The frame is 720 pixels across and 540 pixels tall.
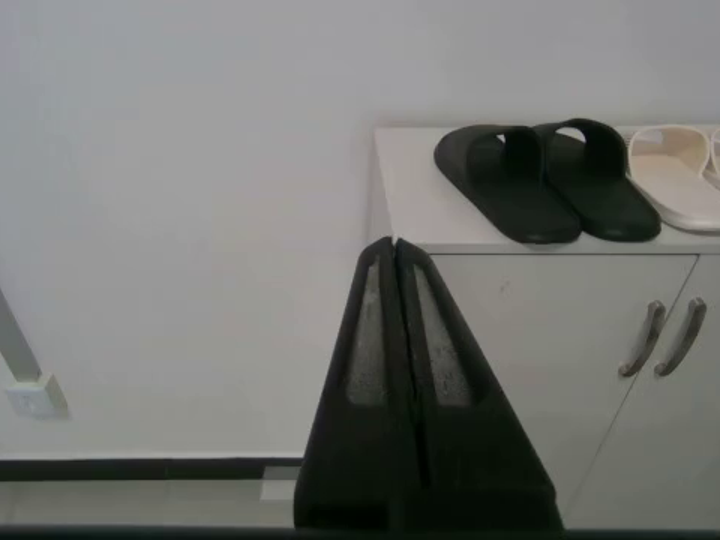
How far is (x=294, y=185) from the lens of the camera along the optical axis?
636mm

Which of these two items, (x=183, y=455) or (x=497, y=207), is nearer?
(x=497, y=207)

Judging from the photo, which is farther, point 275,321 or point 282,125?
point 275,321

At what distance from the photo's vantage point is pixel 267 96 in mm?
573

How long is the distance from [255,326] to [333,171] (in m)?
0.284

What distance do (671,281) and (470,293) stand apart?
173mm

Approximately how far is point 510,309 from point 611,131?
20.0 centimetres

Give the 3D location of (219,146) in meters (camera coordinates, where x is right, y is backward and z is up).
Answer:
(-0.175, -0.601, 0.154)

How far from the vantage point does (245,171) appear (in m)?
0.622

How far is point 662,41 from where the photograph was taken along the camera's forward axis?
573 mm

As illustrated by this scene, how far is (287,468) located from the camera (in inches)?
37.40

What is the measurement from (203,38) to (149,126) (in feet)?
0.412

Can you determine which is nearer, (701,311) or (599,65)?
(701,311)

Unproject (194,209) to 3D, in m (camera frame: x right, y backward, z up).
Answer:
(-0.222, -0.645, 0.081)

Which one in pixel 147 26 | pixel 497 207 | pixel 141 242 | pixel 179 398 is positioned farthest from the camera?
pixel 179 398

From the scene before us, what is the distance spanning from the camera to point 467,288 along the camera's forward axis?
388mm

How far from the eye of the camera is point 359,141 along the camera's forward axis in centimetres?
60.9

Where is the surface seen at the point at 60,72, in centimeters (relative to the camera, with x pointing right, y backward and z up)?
(-34.1, -54.5, 22.5)

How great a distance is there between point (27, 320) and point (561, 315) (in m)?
0.751

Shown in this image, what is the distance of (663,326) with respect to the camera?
0.434m

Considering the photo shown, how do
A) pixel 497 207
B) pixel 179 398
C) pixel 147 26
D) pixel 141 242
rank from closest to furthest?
pixel 497 207
pixel 147 26
pixel 141 242
pixel 179 398

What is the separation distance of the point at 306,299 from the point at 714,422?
0.525 meters

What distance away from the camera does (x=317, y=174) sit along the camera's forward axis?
0.630 m
